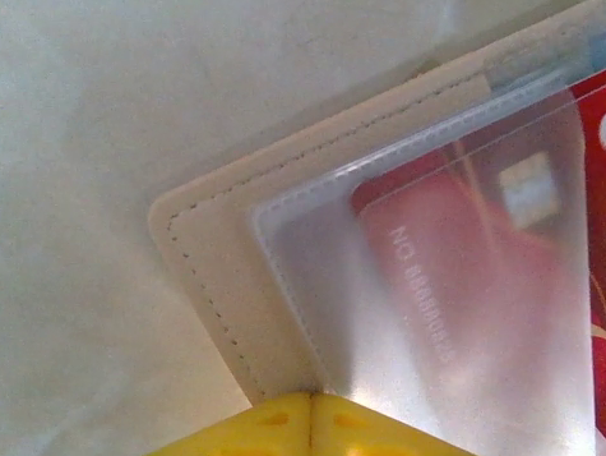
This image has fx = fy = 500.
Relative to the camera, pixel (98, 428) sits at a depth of 88mm.
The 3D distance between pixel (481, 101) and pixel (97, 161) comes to 62mm.
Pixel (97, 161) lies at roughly 75mm from the camera.
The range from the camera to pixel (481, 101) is 83mm.
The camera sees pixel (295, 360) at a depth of 88mm.
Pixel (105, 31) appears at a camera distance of 70mm.
